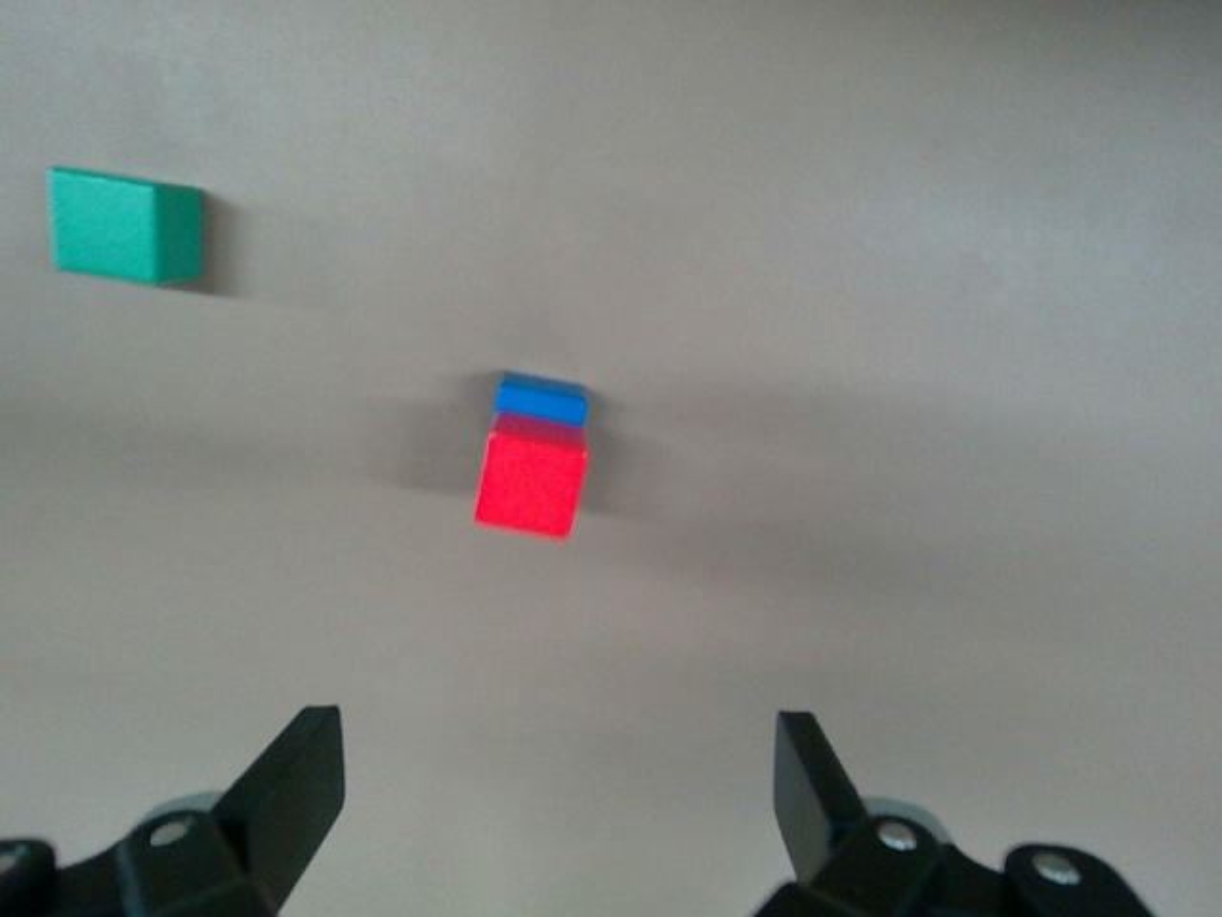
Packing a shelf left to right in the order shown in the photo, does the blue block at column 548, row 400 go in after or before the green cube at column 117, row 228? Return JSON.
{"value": "after"}
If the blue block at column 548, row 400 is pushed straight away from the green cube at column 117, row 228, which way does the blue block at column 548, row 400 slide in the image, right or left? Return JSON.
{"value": "right"}
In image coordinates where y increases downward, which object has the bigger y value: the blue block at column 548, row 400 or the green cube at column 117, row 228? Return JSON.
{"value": "the blue block"}
